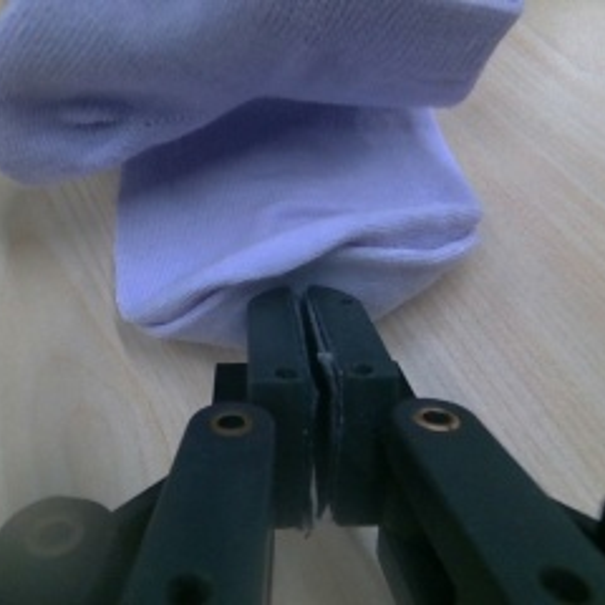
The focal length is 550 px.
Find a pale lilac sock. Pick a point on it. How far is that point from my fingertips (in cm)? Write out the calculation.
Where the fingertips would meet: at (294, 334), depth ≈ 11.2 cm
Pale lilac sock: at (308, 195), depth ≈ 10.5 cm
Ahead = object depth − fingertip depth = 10.5 − 11.2 = -0.7 cm
Right of the fingertips ≈ 0.2 cm
Down from the fingertips ≈ -2.7 cm
Distance = √(ahead² + right² + down²) = √((-0.7)² + 0.2² + (-2.7)²) = 2.8 cm
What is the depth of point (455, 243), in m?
0.10
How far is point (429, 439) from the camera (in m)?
0.06
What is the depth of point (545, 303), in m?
0.12
